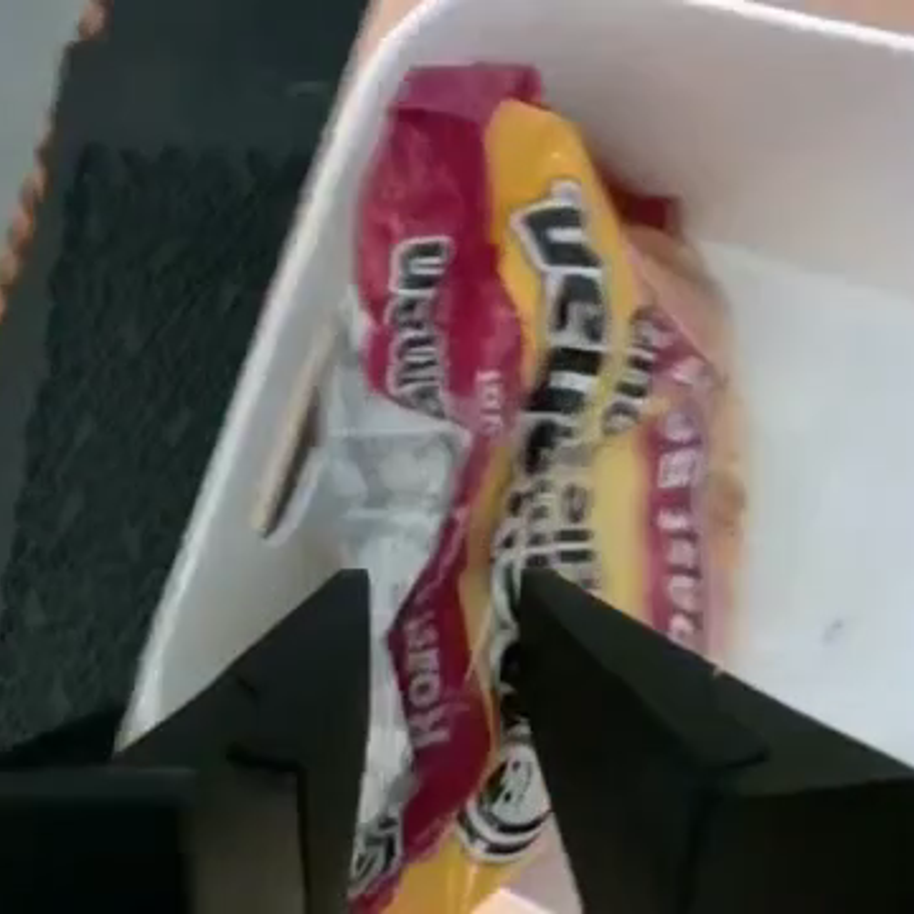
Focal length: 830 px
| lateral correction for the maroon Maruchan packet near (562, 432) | right |
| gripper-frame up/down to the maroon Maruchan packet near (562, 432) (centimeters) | 2.3 up |
